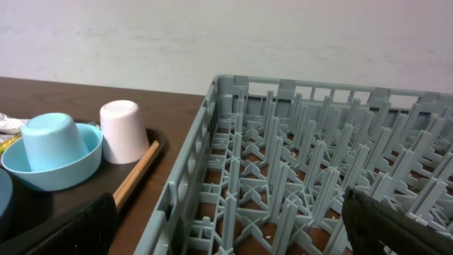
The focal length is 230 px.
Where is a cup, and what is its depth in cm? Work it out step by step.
Position in the image: (124, 144)
Opposite edges: (121, 100), (127, 163)
Size in pixels = √((127 - 121)² + (163 - 100)²) = 63 px
Physical size ≈ 10.0 cm
Depth = focal length · physical size / size in pixels = 230 · 10.0 / 63 = 36.5 cm
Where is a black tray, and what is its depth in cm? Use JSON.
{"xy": [38, 205], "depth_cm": 28.6}
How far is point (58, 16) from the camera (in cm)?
56.8
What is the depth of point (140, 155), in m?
0.370
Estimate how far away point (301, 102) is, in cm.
47.5
